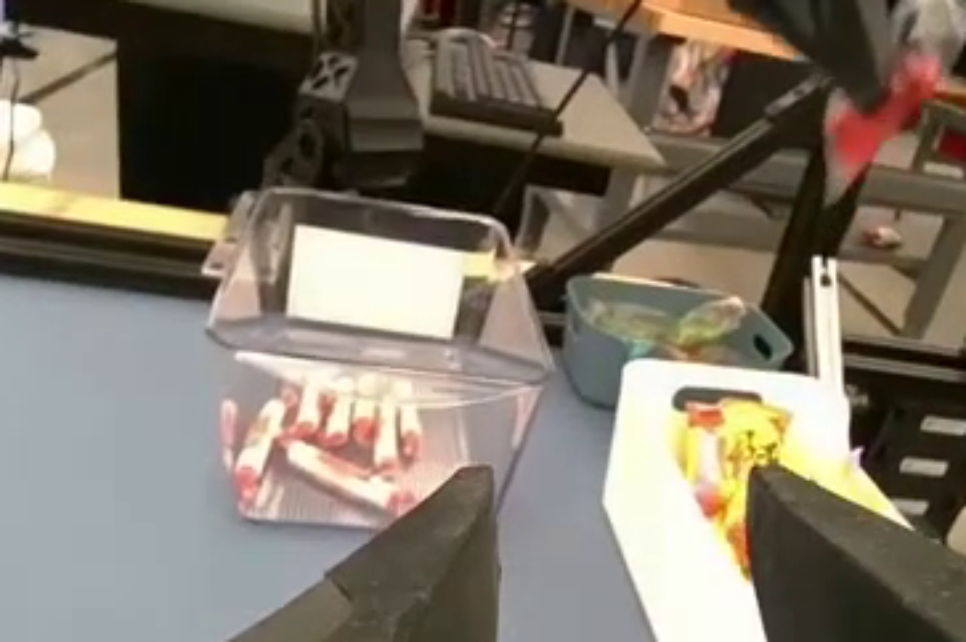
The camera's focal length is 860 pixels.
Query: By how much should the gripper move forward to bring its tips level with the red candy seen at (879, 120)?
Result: About 0.174m along the axis.
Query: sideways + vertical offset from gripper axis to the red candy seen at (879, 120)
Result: The gripper should go 0.091m right and 0.038m up.
